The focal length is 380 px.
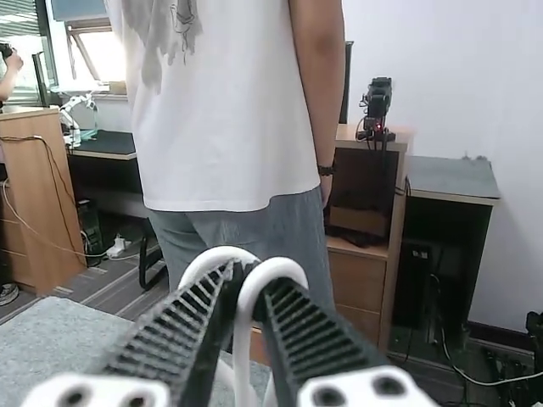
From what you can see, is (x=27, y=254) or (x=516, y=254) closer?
(x=516, y=254)

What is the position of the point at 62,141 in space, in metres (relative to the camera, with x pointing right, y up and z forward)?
(-0.962, 0.273, 1.814)

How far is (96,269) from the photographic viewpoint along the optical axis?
6.327ft

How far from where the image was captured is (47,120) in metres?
1.740

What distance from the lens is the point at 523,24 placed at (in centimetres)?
123.9

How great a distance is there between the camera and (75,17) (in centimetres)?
231.4

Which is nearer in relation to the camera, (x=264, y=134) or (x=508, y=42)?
(x=264, y=134)

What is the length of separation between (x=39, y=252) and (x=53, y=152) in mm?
462

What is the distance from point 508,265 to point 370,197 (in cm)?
67.2

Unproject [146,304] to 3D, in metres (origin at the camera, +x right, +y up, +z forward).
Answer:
(-0.519, -0.455, 1.657)

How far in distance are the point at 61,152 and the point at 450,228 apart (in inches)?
66.91

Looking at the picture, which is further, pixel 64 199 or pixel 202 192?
pixel 64 199

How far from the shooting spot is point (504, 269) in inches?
53.68

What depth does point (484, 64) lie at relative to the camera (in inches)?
52.33

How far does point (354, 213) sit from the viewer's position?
1.105 meters

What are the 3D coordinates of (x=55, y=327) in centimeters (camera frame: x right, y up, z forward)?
(-34.5, -21.0, 63.0)

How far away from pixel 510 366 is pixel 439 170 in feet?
2.265

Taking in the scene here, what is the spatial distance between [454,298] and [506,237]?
0.925 ft

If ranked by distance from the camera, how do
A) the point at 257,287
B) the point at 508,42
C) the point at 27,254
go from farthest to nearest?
1. the point at 27,254
2. the point at 508,42
3. the point at 257,287

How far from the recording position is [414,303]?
1.447 metres

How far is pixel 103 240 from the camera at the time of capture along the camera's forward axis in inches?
83.60

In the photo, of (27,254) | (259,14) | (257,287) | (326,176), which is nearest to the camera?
(257,287)

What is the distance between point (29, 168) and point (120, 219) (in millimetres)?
627
